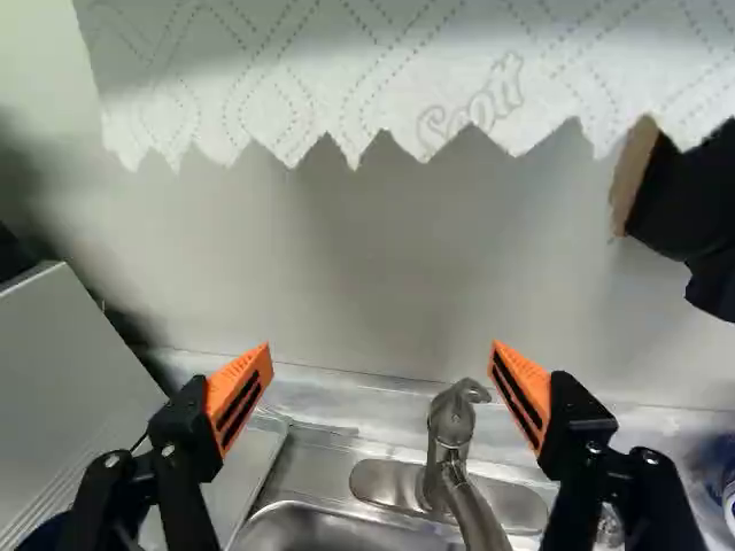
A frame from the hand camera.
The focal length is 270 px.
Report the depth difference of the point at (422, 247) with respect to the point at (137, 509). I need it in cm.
20.0 centimetres
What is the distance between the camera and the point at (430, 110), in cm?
7.4 centimetres
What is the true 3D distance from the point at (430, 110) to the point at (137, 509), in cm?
17.4 centimetres
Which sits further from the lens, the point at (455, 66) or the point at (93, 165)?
the point at (93, 165)
